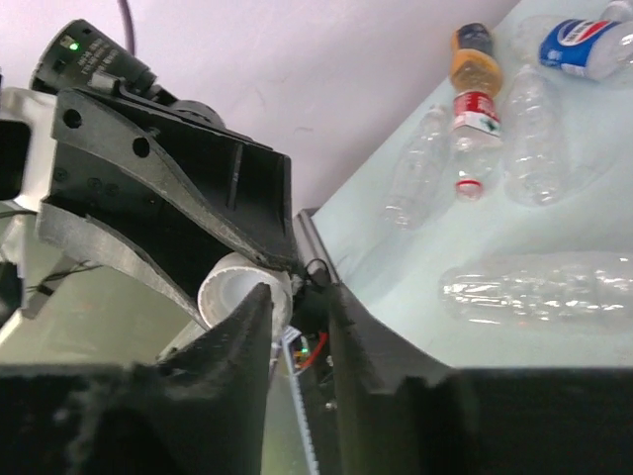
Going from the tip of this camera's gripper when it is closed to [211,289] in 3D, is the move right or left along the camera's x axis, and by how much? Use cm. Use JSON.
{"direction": "left", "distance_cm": 3.1}

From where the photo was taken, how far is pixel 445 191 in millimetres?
591

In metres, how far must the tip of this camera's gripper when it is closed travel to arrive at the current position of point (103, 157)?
0.098

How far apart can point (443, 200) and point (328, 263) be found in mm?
216

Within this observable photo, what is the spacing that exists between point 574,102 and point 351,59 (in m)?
0.378

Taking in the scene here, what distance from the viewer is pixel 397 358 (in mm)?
81

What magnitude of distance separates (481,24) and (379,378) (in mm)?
778

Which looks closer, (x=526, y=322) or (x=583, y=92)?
(x=526, y=322)

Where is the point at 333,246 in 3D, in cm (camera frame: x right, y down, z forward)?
(2.8, 1.6, 72.1)

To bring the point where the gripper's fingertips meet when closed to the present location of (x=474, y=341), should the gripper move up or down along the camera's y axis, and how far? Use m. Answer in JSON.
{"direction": "down", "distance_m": 0.087}

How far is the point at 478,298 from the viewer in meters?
0.458

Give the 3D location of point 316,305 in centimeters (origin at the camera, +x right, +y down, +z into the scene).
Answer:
(0.0, 9.3, 58.5)

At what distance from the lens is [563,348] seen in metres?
0.368

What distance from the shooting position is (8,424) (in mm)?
31

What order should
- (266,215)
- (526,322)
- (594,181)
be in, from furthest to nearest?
1. (594,181)
2. (526,322)
3. (266,215)

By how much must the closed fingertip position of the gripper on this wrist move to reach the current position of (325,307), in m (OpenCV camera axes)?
(0.018, 0.078, 0.439)

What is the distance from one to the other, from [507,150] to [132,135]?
0.489 meters

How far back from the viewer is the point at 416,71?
0.788 m

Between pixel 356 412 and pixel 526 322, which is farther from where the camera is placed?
pixel 526 322

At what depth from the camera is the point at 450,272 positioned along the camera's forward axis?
1.656 feet

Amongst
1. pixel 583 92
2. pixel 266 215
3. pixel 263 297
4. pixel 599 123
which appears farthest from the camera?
pixel 583 92

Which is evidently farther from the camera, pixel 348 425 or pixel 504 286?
pixel 504 286

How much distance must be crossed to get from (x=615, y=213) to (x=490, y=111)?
0.708 feet

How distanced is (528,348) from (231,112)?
598mm

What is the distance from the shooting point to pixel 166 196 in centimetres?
16.1

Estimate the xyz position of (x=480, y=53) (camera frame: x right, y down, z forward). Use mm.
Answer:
(236, -266, 621)

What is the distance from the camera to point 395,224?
62.6 cm
